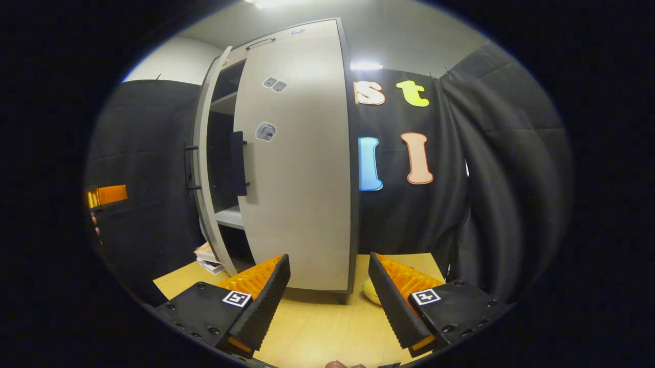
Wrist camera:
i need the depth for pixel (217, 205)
Somewhere near 53.2 cm.
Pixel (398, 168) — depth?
It's roughly 78.5 cm from the lens.
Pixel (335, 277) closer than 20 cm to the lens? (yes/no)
no
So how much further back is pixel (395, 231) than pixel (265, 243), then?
44.8 cm, approximately.
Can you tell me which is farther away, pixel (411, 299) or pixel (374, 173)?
Pixel (374, 173), by depth.
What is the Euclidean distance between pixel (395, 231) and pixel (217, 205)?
~85.9 cm
